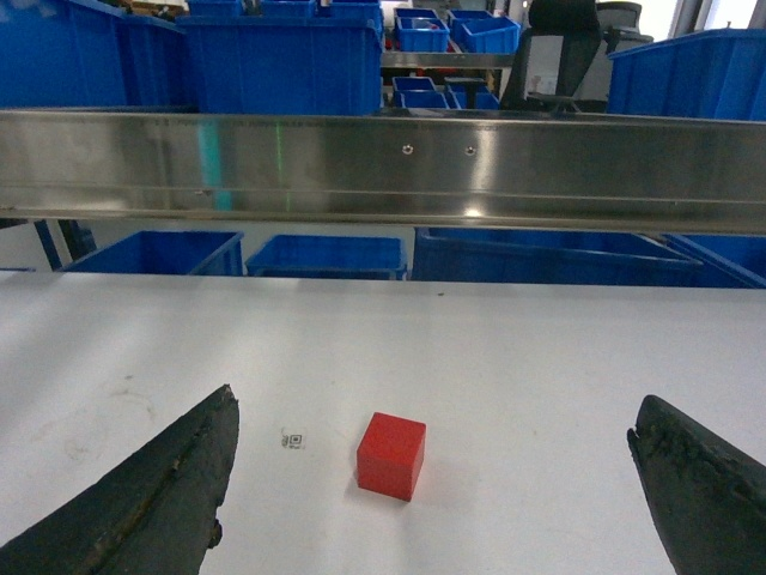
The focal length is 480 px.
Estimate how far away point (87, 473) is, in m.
0.31
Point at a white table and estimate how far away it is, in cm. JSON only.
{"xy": [539, 361], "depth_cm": 42.3}
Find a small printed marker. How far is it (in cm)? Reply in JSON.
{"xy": [290, 440], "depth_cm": 33.8}
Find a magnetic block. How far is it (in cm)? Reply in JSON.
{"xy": [391, 455], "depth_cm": 28.7}
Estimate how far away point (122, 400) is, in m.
0.37
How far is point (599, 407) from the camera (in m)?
0.37
